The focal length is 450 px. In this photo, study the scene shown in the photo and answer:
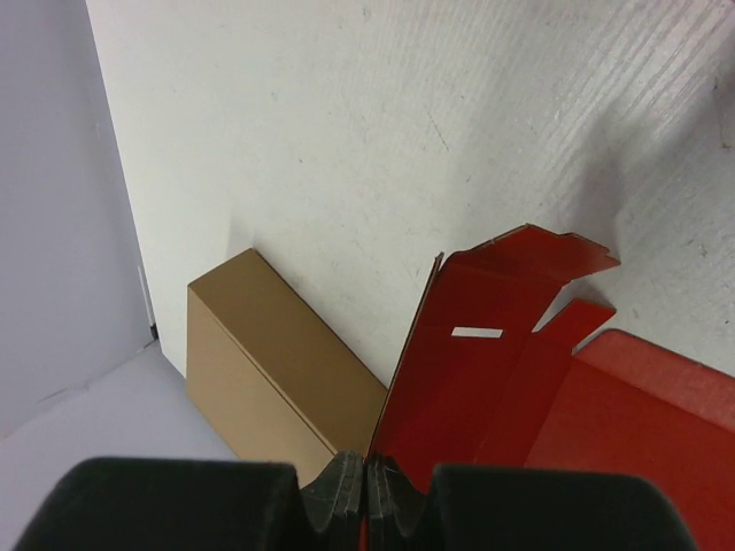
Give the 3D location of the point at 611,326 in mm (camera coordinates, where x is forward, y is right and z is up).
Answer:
(176, 97, -21)

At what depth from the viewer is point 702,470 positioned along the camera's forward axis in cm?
16.7

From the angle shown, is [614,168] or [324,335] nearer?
[614,168]

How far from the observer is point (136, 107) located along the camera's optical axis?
373 mm

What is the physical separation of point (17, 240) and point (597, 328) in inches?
20.04

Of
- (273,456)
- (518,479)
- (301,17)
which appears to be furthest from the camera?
(273,456)

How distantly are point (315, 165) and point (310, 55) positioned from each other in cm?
5.9

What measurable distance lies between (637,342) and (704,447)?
46 mm

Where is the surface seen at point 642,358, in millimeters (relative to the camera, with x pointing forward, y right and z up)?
(166, 103, -31)

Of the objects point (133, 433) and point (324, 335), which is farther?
point (133, 433)

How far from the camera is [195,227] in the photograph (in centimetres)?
41.9

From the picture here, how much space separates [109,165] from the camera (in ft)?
1.525

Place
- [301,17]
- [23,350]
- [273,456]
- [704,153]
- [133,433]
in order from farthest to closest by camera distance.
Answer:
[133,433], [23,350], [273,456], [301,17], [704,153]

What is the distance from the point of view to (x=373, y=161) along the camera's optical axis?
222 mm

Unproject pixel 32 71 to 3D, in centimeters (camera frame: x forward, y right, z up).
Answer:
(35.7, -26.5, 16.1)

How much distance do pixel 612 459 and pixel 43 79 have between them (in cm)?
47.2

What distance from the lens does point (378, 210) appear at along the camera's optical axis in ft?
0.779

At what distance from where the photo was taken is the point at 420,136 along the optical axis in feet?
0.645

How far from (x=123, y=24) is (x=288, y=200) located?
18.2 centimetres

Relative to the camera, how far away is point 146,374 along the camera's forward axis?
76.2 cm

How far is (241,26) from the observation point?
242 millimetres

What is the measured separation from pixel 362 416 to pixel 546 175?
0.681 ft

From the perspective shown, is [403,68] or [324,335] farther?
[324,335]
